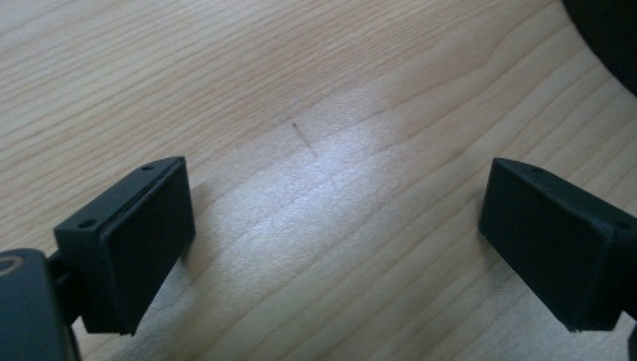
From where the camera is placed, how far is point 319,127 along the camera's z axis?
0.111m

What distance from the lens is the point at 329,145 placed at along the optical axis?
0.359ft

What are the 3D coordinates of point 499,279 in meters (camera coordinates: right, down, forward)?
(0.055, 0.030, 0.098)

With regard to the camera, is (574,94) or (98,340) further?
(574,94)

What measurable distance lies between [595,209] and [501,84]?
7.2 centimetres

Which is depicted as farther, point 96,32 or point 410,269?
point 96,32

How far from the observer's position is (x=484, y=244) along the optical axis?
10.1cm

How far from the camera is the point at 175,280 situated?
94mm

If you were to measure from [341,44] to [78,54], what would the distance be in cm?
9.5

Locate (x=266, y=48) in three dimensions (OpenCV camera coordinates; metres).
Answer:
(-0.019, -0.049, 0.121)

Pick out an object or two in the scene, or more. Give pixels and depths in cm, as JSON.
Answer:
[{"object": "pale wooden tabletop", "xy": [331, 218], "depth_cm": 10.1}]

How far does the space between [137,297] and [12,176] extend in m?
0.073

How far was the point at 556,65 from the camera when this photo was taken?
4.89 inches

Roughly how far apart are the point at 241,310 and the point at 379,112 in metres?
0.078

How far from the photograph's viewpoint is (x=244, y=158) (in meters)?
0.107

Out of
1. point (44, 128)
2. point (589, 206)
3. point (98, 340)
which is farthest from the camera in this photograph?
point (44, 128)

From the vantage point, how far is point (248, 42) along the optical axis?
121 millimetres

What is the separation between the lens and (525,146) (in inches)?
4.43
